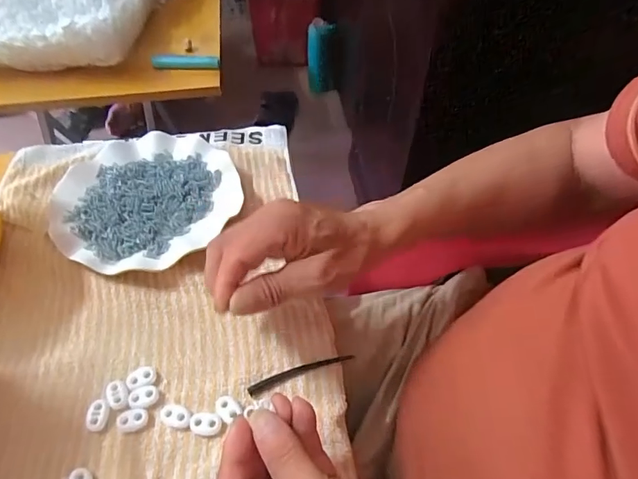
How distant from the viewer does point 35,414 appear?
1.023 ft

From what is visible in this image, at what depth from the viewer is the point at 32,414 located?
311 mm

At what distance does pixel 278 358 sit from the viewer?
35.0 cm

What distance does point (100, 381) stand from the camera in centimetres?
33.2

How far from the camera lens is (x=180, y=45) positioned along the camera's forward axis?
661mm

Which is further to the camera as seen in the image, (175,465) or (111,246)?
(111,246)

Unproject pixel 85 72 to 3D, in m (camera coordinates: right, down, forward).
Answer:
(-0.325, -0.233, 0.594)

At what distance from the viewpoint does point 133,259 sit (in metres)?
0.384

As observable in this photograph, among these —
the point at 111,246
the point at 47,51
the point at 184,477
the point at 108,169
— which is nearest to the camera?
the point at 184,477

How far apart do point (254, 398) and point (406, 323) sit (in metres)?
0.154

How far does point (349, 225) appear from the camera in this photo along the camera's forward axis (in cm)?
30.6

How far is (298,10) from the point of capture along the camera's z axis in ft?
4.240

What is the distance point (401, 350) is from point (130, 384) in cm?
22.6

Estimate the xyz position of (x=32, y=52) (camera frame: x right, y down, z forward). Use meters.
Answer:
(-0.389, -0.254, 0.573)

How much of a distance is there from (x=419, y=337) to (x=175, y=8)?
66.8 centimetres

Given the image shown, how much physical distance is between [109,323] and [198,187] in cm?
15.9

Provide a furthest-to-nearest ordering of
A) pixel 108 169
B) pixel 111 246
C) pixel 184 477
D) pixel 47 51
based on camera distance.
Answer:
pixel 47 51 → pixel 108 169 → pixel 111 246 → pixel 184 477

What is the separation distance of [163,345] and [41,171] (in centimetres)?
27.6

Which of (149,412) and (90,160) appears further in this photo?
(90,160)

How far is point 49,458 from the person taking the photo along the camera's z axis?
11.60 inches

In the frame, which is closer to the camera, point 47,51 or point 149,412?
point 149,412

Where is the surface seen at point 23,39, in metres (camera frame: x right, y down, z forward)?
(-0.392, -0.266, 0.559)

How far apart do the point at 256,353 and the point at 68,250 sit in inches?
7.77
